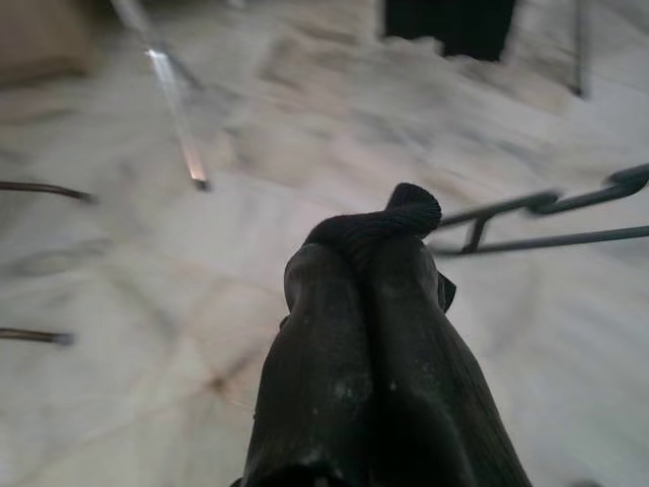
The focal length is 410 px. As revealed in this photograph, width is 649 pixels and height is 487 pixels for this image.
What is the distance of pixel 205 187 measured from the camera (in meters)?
1.064

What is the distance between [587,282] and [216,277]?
799mm

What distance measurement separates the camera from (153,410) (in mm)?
812

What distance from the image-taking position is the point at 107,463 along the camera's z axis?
0.785 m

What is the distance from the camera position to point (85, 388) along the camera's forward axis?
33.24 inches

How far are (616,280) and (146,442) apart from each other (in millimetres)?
1006

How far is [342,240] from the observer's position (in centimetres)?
8.5

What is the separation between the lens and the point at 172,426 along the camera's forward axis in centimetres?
79.6

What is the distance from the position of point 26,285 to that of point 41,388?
0.836 ft

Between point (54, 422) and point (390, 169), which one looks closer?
point (54, 422)

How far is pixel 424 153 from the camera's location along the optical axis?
1.056 meters

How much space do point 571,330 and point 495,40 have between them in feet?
2.342

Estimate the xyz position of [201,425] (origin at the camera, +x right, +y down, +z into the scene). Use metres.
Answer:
(-0.241, 0.347, 0.790)

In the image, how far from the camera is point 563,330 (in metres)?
0.818

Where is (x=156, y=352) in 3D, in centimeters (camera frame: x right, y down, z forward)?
(-35.6, 22.3, 86.0)

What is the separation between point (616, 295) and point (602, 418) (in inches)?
9.73

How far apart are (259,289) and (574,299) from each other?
0.663 metres

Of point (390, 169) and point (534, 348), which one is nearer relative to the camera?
point (534, 348)

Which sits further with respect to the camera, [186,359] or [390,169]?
[390,169]

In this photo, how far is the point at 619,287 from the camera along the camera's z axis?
84.5cm

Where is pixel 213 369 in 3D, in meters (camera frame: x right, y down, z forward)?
(-0.228, 0.251, 0.832)
